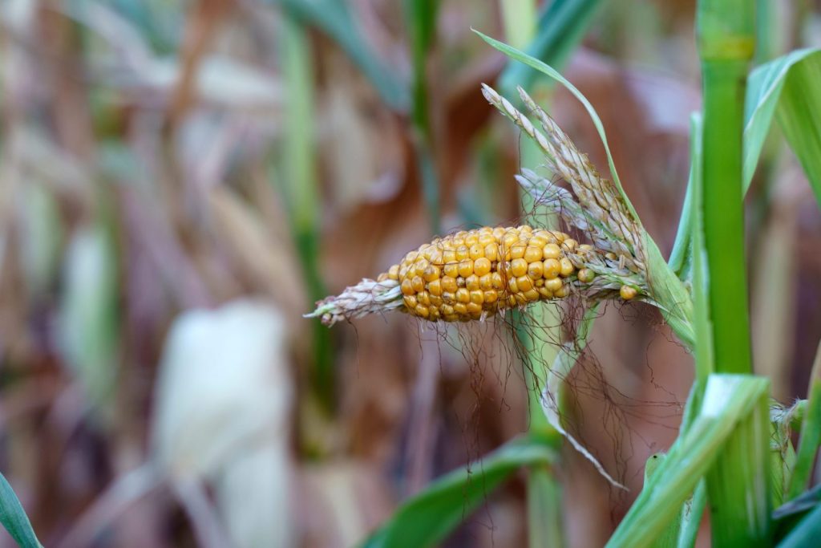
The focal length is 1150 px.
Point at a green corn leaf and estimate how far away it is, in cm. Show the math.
Position in the image: (656, 264)
Endpoints: (479, 32), (693, 343)
Span in the image = sqrt((693 - 479)**2 + (343 - 32)**2) = 378 px
True span ~ 15.6 cm
Depth = focal length * true span / span in the image = 1150 * 15.6 / 378 = 47.5 cm
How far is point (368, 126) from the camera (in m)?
1.095
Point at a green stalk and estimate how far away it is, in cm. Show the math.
Position in the image: (303, 184)
Endpoints: (286, 16), (326, 407)
Span in the image = sqrt((326 - 286)**2 + (407 - 16)**2) = 393 px
True span ~ 31.5 cm
Depth = focal length * true span / span in the image = 1150 * 31.5 / 393 = 92.2 cm
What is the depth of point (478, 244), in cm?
48.6
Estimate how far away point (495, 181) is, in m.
1.057
